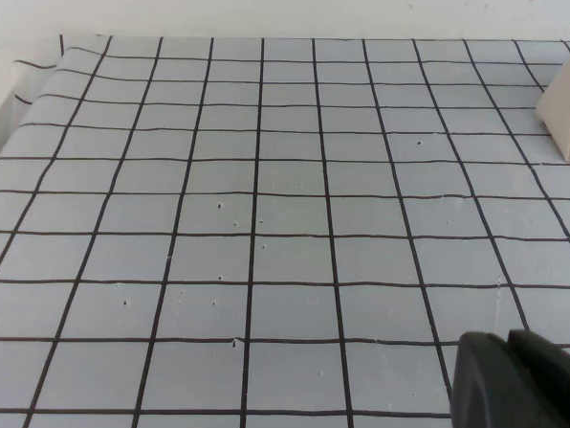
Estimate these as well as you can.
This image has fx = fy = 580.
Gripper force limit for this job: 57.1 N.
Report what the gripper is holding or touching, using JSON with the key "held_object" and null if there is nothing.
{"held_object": null}
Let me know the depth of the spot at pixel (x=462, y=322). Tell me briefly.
About 11.8 in.
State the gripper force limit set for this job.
57.1 N
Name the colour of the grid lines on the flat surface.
The grid lines are black.
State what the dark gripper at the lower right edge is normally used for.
It is normally used for grasping and holding objects.
